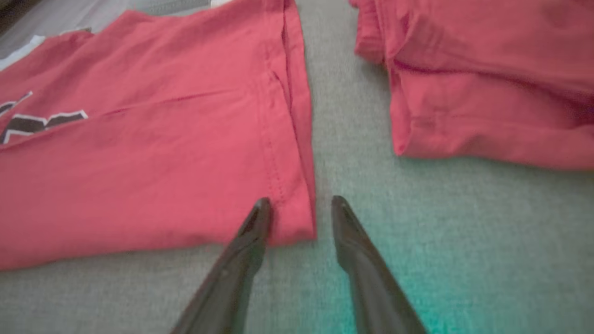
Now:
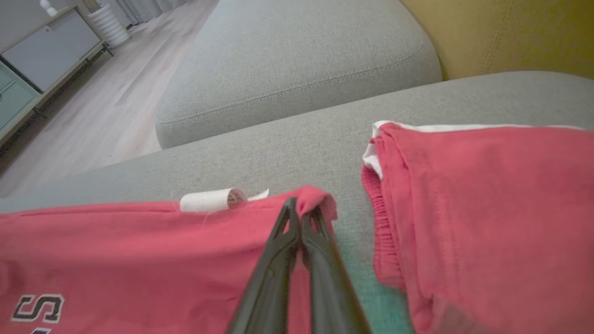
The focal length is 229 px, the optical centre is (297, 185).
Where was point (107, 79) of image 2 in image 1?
[66, 0]
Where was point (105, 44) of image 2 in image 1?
out of view
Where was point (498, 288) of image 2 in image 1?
[464, 19]
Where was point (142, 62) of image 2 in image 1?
out of view
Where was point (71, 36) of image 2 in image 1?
out of view
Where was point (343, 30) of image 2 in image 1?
out of view
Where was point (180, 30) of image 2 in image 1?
out of view
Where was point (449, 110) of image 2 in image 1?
out of view
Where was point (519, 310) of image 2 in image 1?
[480, 34]
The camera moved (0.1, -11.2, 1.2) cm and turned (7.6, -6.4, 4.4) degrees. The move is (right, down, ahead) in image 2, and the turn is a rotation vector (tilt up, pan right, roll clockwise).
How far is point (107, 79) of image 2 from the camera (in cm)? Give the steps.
In image 1: (66, 0)
Lens distortion: too large to triangulate
Depth by eye ≈ 185.1 cm
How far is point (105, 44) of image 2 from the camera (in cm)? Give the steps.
In image 1: out of view, so can't triangulate
Depth by eye ≈ 222.8 cm
